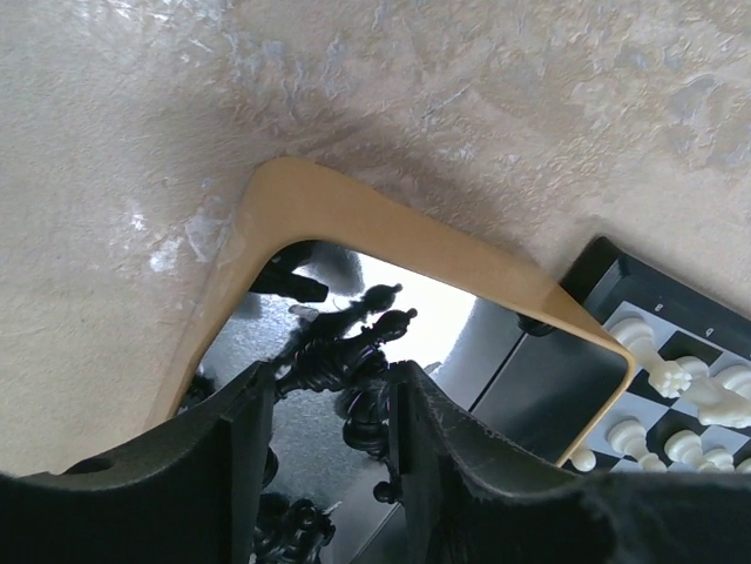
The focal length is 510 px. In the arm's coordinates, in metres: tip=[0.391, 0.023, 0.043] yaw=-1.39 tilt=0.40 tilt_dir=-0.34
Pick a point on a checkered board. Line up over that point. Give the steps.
Checkered board: pixel (669, 416)
Spot straight below the gripper: (325, 326)
Offset right in the image ≈ 0.147 m
Offset up in the image ≈ -0.056 m
Image right, in the arm's axes = (cos(yaw), sin(yaw)) = (cos(-1.39), sin(-1.39)) = (0.180, -0.984)
Image up, in the arm's axes = (-sin(yaw), cos(yaw)) = (0.984, 0.180)
Move = offset right × image right + offset up × image up = 0.147 × (0.180, -0.984) + (-0.056) × (0.984, 0.180) = (-0.029, -0.155) m
Goal = tip + move = (0.391, 0.023) + (-0.029, -0.155) = (0.362, -0.132) m
Distance to move = √((-0.029)² + (-0.155)²) = 0.158 m
Already lined up (within 0.02 m)? 0.158 ≥ 0.02, so no
